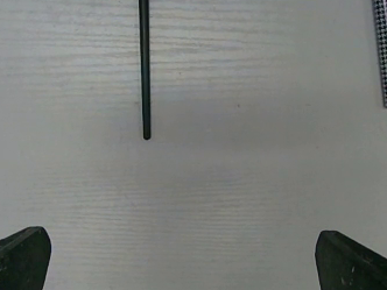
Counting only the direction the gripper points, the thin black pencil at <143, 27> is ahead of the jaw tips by 5.9 in.
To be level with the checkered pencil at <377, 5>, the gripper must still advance 6.4 in.
